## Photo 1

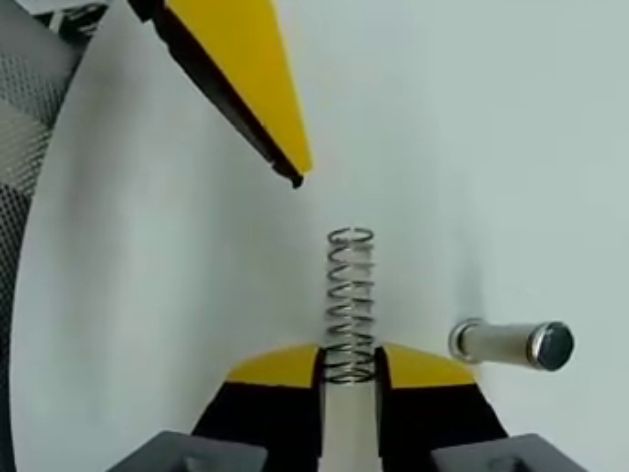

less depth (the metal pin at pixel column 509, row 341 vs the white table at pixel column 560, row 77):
the metal pin
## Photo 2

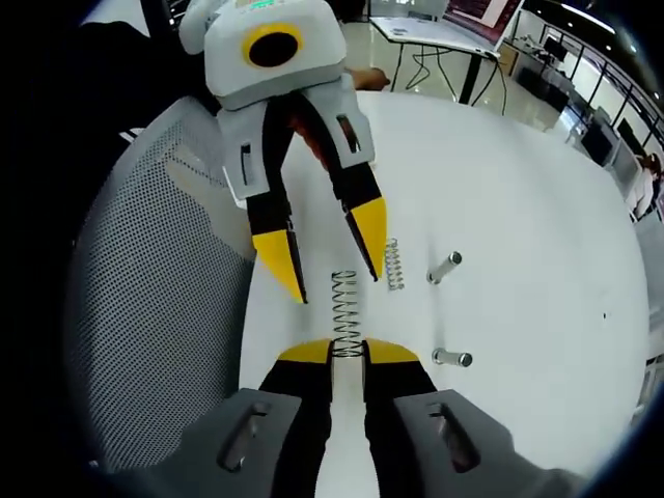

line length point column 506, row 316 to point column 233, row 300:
0.32 m
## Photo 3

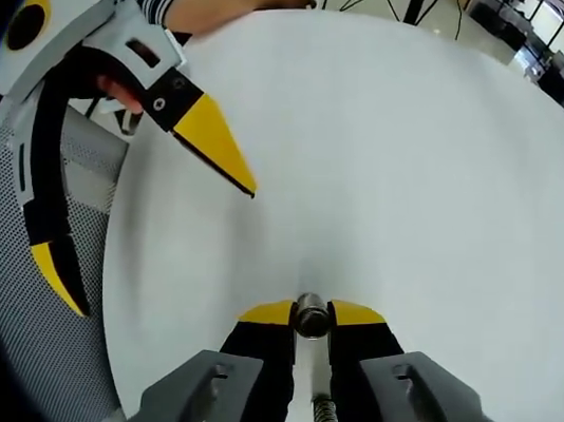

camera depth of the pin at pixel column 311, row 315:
0.09 m
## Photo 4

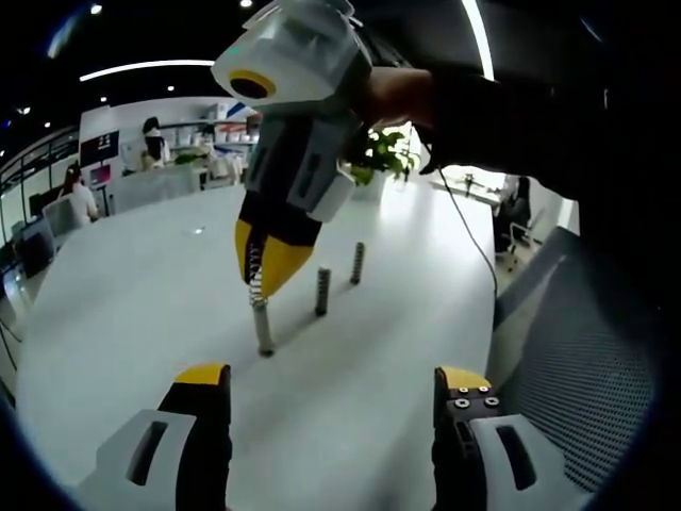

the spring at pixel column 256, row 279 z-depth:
0.16 m
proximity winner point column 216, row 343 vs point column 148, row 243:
point column 216, row 343
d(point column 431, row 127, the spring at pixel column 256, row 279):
0.20 m
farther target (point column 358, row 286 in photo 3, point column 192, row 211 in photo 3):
point column 192, row 211 in photo 3
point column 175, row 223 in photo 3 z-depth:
0.16 m
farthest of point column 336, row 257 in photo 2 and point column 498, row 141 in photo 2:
point column 498, row 141 in photo 2
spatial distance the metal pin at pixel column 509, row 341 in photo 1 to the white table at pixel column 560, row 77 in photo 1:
0.15 m
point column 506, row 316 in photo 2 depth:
0.19 m
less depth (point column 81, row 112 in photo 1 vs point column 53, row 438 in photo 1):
point column 53, row 438 in photo 1
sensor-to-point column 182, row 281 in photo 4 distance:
0.28 m
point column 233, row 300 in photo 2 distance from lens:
0.24 m
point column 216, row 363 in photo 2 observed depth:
0.19 m
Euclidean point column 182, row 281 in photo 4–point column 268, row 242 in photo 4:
0.24 m
